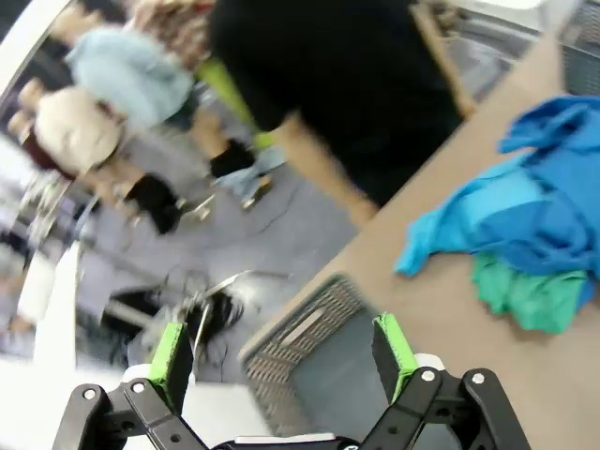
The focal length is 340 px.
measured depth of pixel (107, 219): 3843 mm
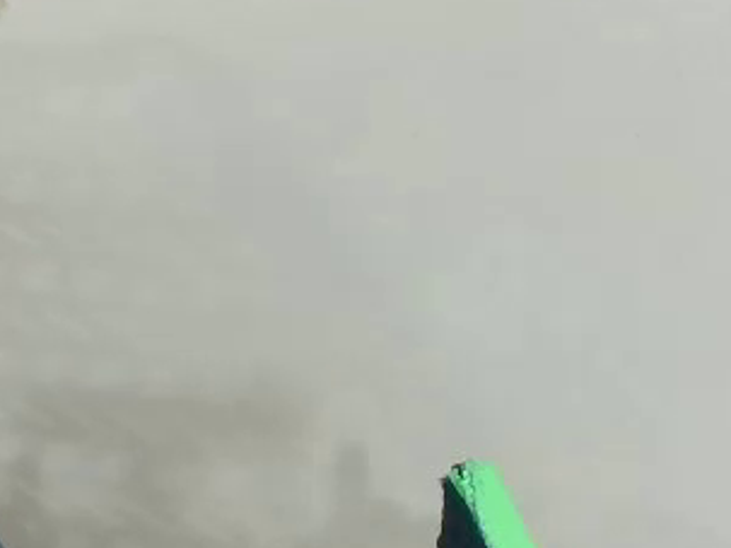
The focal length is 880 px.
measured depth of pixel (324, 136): 258 mm
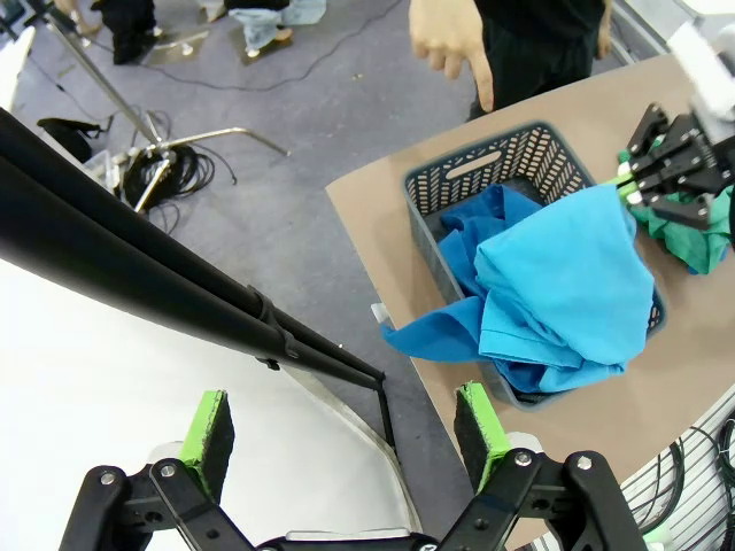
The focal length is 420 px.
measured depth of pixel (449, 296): 494 mm
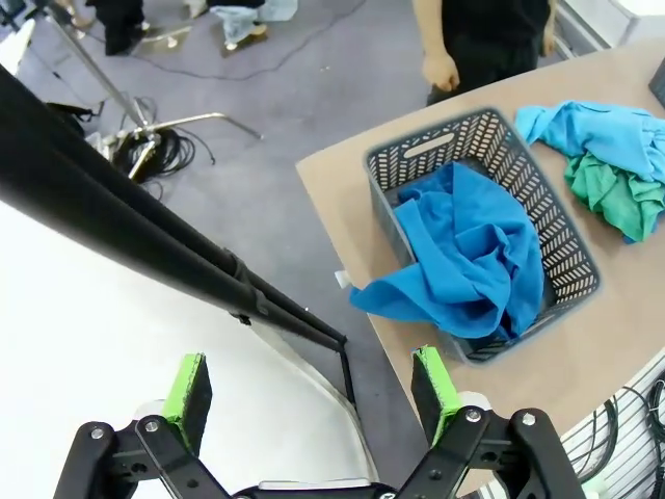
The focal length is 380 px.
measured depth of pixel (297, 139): 1676 mm
